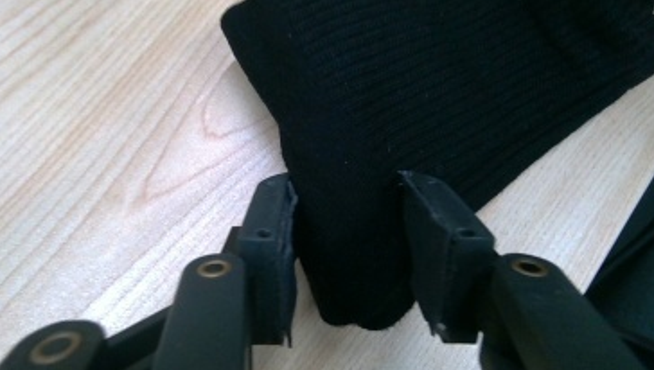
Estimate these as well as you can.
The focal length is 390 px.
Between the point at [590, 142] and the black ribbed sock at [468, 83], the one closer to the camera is the black ribbed sock at [468, 83].
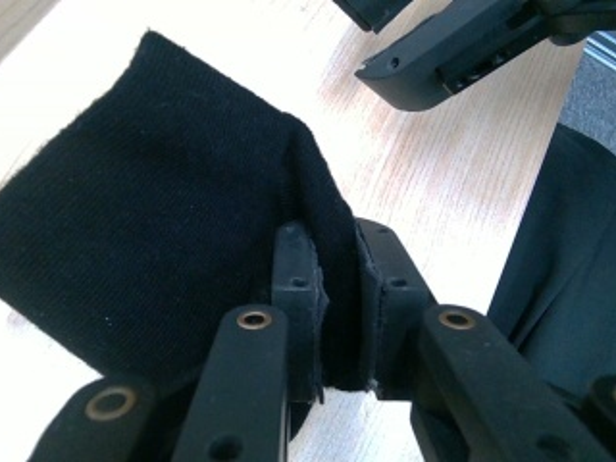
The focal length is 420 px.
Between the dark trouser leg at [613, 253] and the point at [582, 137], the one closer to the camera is the dark trouser leg at [613, 253].
